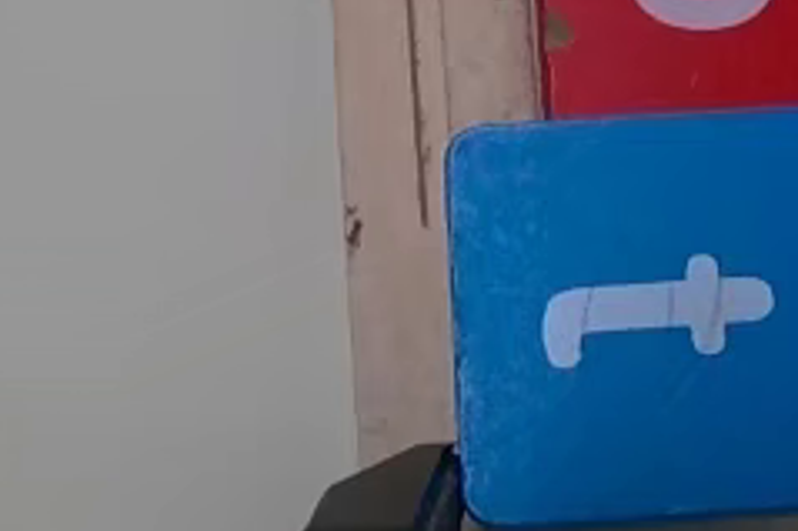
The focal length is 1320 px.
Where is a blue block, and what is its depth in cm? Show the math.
Location: (656, 268)
Opposite edges: (650, 119), (674, 519)
Apparent size = √((674 − 650)² + (519 − 119)²) = 401 px
Real size ≈ 2.9 cm
Distance from the camera = focal length × real size / apparent size = 1320 × 2.9 / 401 = 9.5 cm
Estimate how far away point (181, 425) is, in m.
0.129
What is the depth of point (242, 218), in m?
0.131
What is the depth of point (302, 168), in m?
0.132
